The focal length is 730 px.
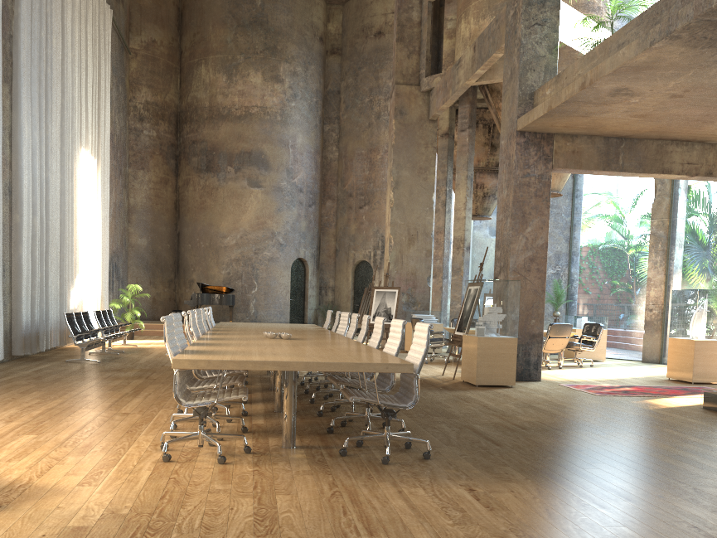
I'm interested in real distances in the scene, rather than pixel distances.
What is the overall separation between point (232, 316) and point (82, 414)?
16.2 meters

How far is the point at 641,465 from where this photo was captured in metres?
5.41

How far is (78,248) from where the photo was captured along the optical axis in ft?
53.1

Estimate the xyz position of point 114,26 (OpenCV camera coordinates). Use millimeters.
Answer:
(-6954, -6855, 21616)

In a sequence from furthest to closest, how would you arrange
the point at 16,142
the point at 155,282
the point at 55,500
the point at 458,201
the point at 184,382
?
1. the point at 155,282
2. the point at 458,201
3. the point at 16,142
4. the point at 184,382
5. the point at 55,500

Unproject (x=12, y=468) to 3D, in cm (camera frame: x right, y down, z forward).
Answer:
(-228, 131, 461)

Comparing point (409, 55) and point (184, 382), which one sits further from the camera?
point (409, 55)

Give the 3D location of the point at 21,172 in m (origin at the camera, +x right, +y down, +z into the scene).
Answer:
(-5.63, -1.61, 12.35)

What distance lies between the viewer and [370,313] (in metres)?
16.7

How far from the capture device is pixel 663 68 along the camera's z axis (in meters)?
8.49

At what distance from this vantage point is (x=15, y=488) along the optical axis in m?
4.14

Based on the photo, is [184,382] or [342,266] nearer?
[184,382]

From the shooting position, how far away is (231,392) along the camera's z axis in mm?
5306

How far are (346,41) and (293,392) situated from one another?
74.7ft

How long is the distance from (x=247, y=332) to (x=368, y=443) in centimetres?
308

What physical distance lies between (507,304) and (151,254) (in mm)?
38573

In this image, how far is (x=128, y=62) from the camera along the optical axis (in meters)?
24.0

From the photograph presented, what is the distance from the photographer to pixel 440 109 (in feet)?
57.8

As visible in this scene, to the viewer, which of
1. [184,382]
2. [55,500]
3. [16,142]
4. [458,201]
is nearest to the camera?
[55,500]

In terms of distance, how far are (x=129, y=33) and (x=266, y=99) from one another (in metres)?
4.75

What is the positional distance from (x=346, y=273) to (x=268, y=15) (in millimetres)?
8747

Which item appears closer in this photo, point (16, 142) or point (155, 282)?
point (16, 142)

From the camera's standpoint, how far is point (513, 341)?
10.5 meters
